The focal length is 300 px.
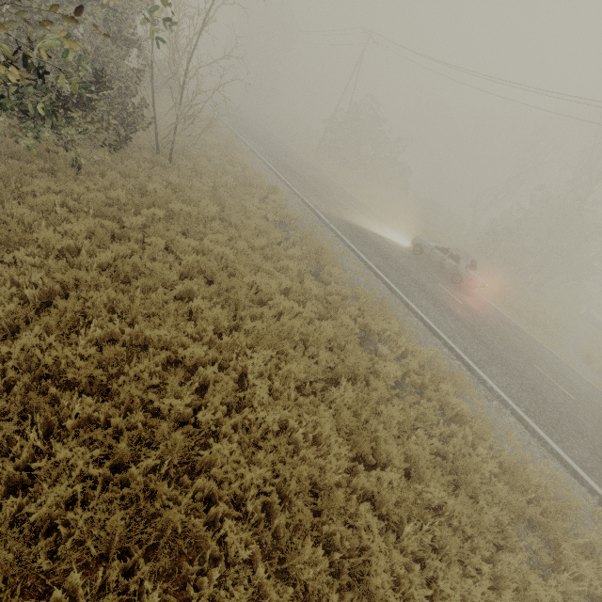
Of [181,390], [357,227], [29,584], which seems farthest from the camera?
[357,227]

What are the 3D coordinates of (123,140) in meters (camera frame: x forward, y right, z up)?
(11.12, -6.55, 5.93)

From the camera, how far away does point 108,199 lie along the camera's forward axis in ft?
28.0

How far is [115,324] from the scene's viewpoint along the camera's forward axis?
18.8 feet

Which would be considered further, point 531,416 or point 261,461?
point 531,416

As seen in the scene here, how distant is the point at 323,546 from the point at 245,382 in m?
2.68

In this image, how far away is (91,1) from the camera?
894 cm

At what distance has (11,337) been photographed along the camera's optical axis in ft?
15.4

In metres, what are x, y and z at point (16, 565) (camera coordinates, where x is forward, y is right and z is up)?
(2.84, -2.68, -2.50)

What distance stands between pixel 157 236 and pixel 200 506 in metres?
6.70

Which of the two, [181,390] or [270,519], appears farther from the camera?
[181,390]

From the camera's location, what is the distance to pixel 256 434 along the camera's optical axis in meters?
4.83

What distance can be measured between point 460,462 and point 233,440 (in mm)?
4341

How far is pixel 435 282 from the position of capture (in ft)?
46.9

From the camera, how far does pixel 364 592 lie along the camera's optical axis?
3.64 m

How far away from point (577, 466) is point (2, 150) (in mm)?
16773

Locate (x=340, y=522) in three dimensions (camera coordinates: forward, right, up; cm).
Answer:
(407, 53, -299)

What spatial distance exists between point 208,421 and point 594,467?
9.76 meters

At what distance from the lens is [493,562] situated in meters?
4.81

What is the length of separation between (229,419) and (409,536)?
10.7 ft

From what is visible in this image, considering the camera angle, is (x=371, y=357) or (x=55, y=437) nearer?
(x=55, y=437)

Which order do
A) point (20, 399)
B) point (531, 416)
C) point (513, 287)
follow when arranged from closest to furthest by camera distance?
point (20, 399), point (531, 416), point (513, 287)
